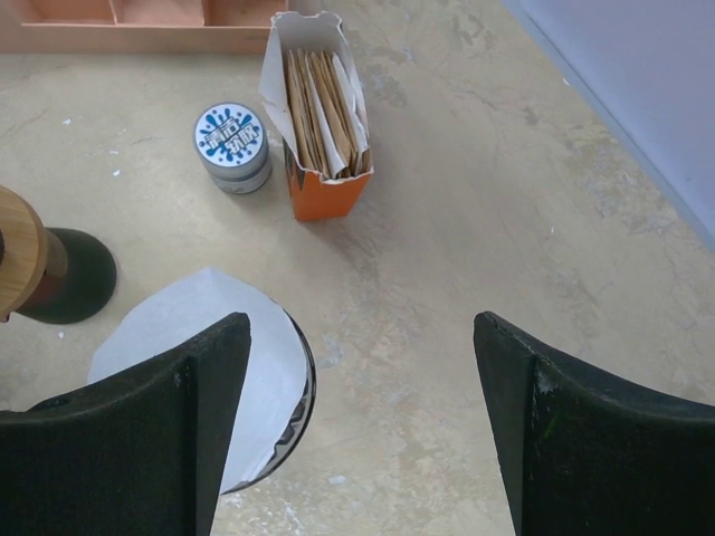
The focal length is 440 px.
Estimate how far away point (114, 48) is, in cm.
44.3
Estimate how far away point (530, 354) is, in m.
0.10
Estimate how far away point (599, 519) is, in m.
0.07
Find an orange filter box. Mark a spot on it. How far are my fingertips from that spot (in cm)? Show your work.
Where the fingertips would meet: at (361, 320), depth ≈ 15.0 cm
Orange filter box: at (318, 195), depth ≈ 37.6 cm
Ahead = object depth - fingertip depth = 37.6 - 15.0 = 22.6 cm
Right of the fingertips ≈ -3.8 cm
Down from the fingertips ≈ -8.2 cm
Straight-line distance = √(ahead² + right² + down²) = √(22.6² + (-3.8)² + (-8.2)²) = 24.3 cm
